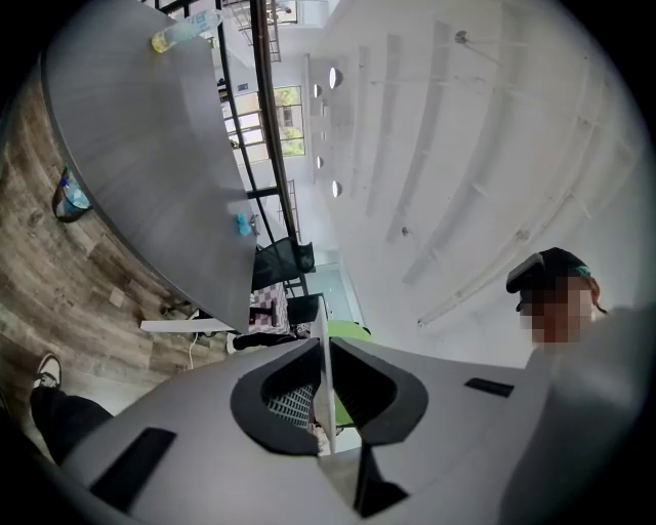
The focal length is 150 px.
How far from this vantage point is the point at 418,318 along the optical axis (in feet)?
10.26

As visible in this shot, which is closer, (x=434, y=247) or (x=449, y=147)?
(x=449, y=147)

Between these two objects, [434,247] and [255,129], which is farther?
[255,129]

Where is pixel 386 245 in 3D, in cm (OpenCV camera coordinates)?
(172.1, -50.8, 420.1)

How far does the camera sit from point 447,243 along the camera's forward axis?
2.27 meters

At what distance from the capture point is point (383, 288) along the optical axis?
3.79 metres

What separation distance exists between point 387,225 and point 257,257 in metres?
3.70

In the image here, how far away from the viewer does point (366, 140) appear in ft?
12.49

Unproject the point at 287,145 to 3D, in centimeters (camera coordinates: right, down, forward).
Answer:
(-156.6, -483.6, 533.4)

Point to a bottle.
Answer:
(186,28)

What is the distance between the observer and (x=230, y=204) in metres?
0.63

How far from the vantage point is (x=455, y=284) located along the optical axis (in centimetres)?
216.0

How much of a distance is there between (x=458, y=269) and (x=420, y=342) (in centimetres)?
189.2

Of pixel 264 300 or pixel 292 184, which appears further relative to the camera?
pixel 292 184

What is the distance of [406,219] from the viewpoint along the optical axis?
10.789ft

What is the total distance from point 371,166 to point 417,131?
1.81 m

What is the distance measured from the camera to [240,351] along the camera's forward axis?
1.50 meters

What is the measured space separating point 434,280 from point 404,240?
1212mm
